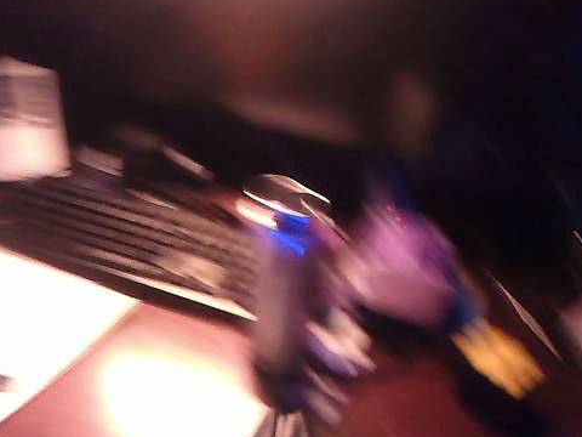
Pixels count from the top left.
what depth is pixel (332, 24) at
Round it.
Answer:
about 29 inches
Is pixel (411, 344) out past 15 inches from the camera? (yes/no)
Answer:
yes
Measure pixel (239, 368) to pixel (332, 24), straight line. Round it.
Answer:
about 18 inches
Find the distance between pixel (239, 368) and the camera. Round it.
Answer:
about 24 inches
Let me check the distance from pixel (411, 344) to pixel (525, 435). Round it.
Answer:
about 6 inches
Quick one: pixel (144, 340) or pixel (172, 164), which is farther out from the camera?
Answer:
pixel (172, 164)
